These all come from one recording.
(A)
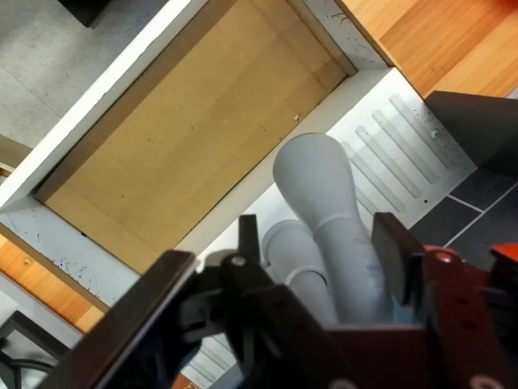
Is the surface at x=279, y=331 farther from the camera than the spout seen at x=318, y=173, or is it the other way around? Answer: spout seen at x=318, y=173
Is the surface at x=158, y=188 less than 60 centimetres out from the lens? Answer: yes
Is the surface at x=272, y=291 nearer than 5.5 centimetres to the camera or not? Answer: no
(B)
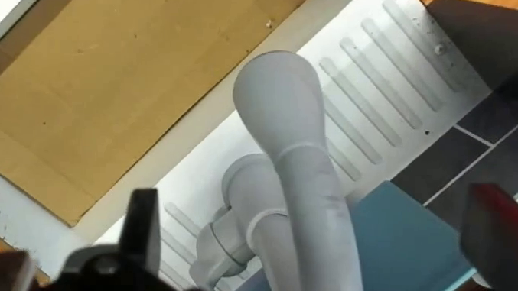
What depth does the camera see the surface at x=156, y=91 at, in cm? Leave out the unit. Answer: 45
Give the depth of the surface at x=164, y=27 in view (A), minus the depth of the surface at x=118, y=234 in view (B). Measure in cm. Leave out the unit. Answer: -8
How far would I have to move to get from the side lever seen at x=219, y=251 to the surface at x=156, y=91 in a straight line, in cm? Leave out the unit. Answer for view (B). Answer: 17
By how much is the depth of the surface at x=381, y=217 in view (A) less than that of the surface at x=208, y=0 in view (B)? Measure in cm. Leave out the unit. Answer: 27
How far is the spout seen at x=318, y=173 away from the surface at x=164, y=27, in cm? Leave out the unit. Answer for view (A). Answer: 20
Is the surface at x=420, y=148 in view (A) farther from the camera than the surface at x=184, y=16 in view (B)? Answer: no
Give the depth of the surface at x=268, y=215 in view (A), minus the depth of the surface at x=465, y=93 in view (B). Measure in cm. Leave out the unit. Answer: -5
